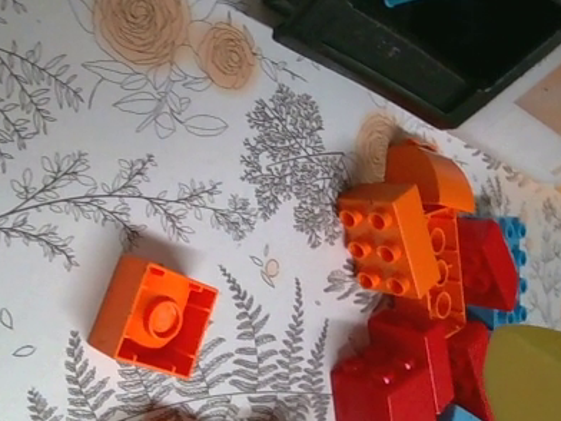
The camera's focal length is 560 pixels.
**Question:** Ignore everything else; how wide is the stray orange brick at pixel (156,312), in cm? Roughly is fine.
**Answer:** 4 cm

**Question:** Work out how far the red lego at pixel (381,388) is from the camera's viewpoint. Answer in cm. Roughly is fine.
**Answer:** 24 cm

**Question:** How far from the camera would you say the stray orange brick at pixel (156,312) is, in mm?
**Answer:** 182 mm

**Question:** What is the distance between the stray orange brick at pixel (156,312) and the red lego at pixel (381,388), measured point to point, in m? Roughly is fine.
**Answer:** 0.12 m

